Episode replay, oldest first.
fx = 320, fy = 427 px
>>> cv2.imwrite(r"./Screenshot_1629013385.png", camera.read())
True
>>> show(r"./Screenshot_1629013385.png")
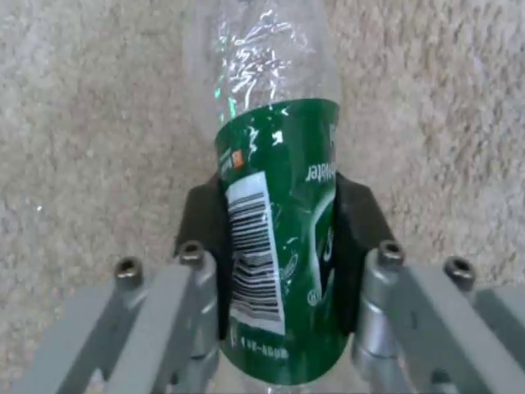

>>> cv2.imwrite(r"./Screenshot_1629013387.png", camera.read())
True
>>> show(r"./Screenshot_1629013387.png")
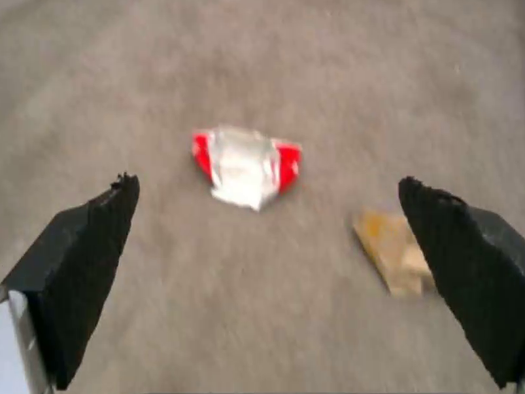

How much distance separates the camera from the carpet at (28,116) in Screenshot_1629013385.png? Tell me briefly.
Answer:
It's 13.1 cm away.
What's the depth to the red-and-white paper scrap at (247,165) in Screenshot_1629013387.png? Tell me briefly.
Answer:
42.7 cm from the camera.
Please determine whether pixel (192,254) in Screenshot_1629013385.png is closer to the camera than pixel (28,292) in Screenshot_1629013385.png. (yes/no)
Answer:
yes
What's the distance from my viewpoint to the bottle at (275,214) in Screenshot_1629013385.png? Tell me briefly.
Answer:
It's about 10.0 cm away.
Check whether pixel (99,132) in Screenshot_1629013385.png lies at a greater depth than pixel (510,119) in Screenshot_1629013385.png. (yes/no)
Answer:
no
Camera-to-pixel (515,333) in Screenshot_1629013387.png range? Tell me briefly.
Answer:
I'd estimate 8.0 cm.
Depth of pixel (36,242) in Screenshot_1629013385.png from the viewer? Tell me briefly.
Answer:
The camera is 13.2 cm from pixel (36,242) in Screenshot_1629013385.png.
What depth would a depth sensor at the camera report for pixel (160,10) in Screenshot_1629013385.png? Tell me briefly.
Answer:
The camera is 13.7 cm from pixel (160,10) in Screenshot_1629013385.png.
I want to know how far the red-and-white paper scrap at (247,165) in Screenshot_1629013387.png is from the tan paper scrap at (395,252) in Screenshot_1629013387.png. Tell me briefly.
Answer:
Roughly 19.9 cm.
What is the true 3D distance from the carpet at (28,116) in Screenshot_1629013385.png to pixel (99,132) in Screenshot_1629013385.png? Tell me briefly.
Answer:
Around 3.2 cm, point to point.
